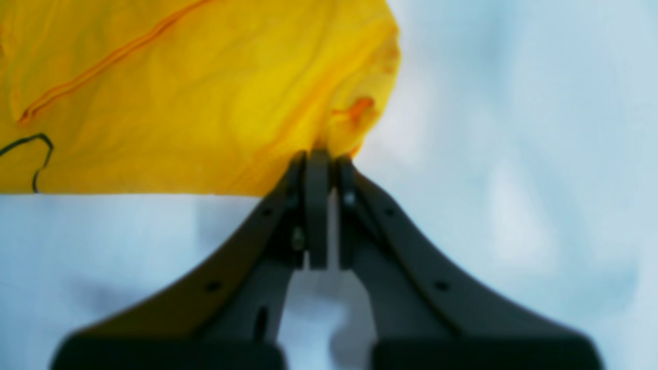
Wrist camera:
The estimated depth of the surface at (483, 72) from the camera is 13cm.
The estimated depth of the surface at (624, 190) from the camera is 12cm.
The estimated depth of the surface at (48, 57) from the camera is 16cm.
The estimated depth of the surface at (487, 253) from the camera is 12cm.
The estimated depth of the surface at (489, 144) from the camera is 13cm.
The estimated depth of the surface at (370, 140) from the camera is 14cm.
The vector from the surface at (483, 72) to the surface at (487, 253) has a length of 8cm.
The surface at (563, 131) lies at roughly 12cm from the camera.
